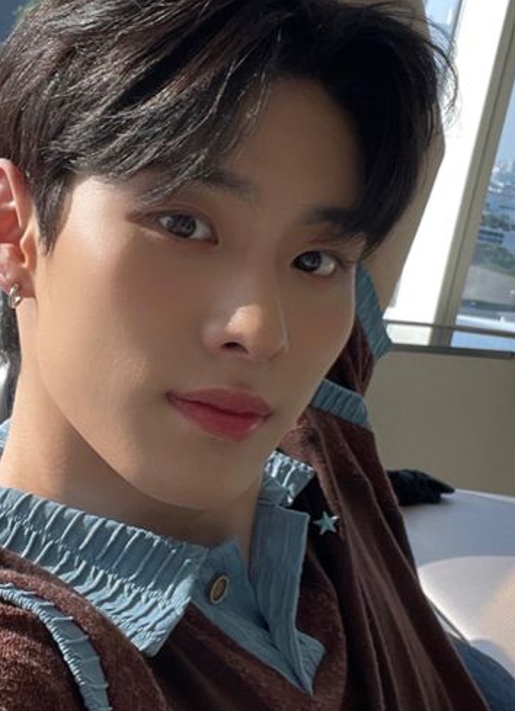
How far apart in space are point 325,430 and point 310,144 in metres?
0.38

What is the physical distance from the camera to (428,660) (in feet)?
3.80

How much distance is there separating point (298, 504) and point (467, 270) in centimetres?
347

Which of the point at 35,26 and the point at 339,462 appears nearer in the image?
the point at 35,26

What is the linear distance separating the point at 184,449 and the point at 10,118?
0.28m

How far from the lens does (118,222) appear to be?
919 millimetres

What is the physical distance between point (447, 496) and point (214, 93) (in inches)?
71.9

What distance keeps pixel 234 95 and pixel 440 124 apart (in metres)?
0.25

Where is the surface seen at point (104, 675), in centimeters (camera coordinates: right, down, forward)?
(-8, 17, 76)

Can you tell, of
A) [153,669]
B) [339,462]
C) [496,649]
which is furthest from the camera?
[496,649]

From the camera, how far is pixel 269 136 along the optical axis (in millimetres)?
929

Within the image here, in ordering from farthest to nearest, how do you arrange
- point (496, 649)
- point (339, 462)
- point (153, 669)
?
point (496, 649) > point (339, 462) > point (153, 669)

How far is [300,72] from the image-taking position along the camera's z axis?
959mm

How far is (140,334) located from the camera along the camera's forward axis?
904 mm

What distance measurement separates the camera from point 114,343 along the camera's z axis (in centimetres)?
91

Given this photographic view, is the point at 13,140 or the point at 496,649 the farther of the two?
the point at 496,649

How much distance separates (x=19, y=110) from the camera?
3.25 ft

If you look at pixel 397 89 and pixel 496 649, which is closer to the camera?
pixel 397 89

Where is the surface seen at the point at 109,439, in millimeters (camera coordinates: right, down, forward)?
(-98, 55, 924)

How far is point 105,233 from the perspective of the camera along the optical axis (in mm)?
923

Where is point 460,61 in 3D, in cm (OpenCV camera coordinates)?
(62, -90, 430)

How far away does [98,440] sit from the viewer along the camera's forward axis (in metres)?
0.93

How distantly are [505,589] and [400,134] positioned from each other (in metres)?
1.37
